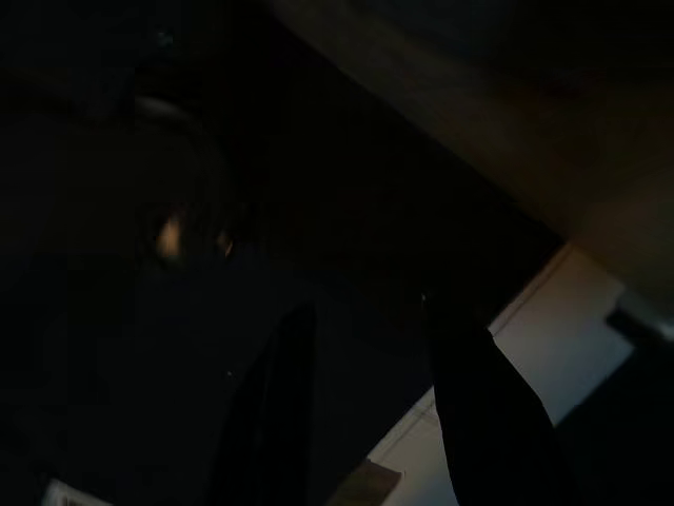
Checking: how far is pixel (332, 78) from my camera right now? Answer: 0.540 m
